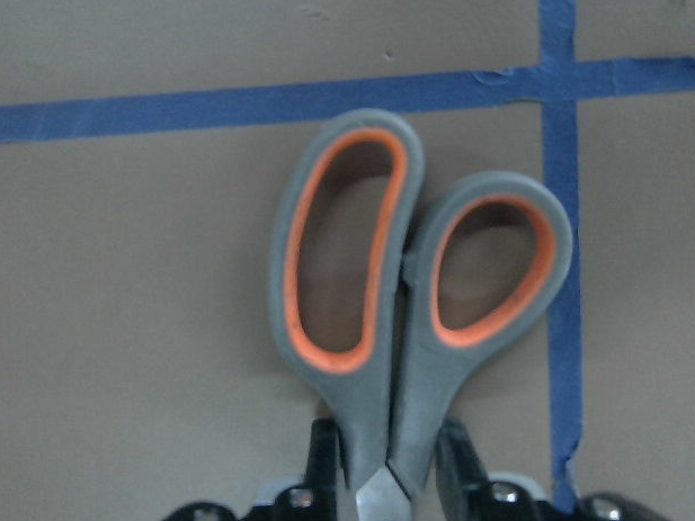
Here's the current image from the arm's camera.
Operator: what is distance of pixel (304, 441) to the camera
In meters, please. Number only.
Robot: 0.154
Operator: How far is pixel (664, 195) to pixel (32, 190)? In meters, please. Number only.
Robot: 0.175
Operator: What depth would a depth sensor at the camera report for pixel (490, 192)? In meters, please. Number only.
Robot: 0.135
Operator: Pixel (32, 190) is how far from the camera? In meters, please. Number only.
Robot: 0.143
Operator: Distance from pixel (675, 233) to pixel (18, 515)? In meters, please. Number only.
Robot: 0.210
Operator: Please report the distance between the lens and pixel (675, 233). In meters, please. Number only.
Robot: 0.147
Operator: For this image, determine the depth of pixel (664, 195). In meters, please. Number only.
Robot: 0.146
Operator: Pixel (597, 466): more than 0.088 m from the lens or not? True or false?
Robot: True
